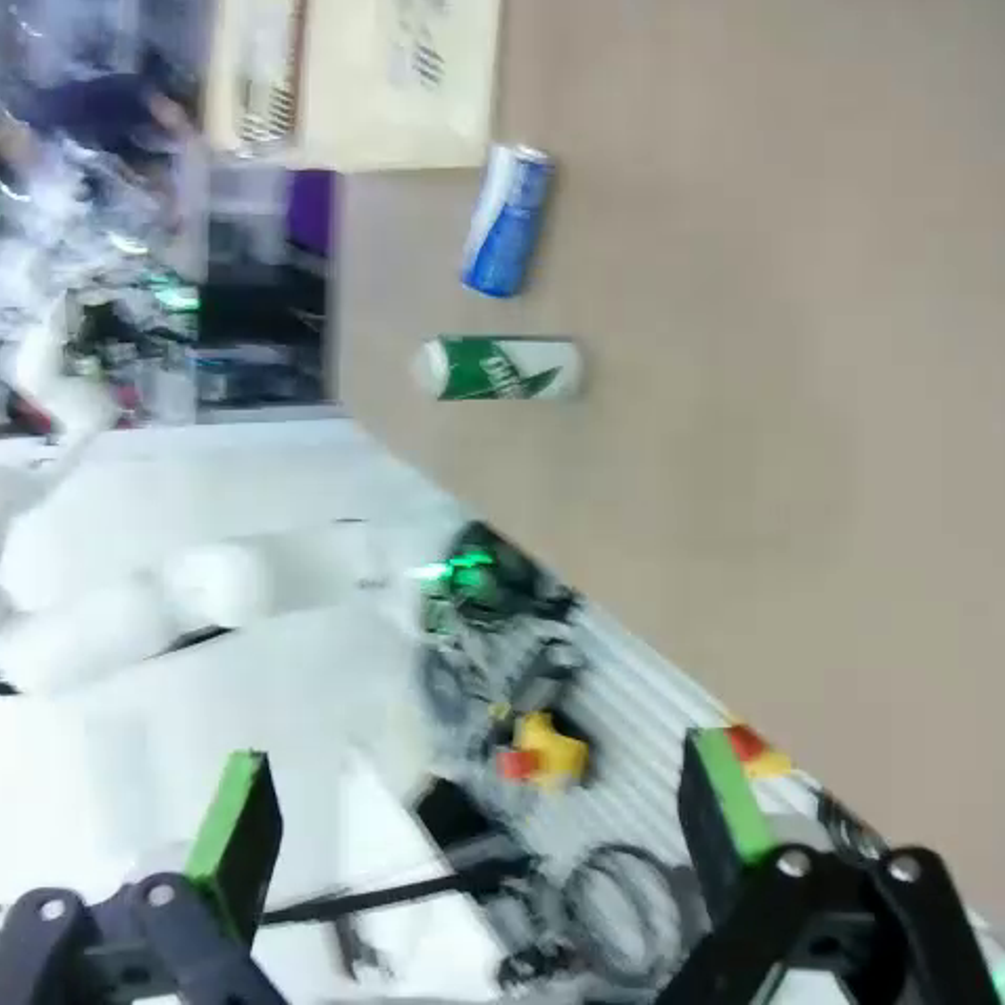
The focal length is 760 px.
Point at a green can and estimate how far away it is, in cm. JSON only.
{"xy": [499, 373], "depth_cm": 57.8}
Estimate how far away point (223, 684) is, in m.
2.12
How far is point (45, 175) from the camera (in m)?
4.28
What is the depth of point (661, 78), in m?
0.49
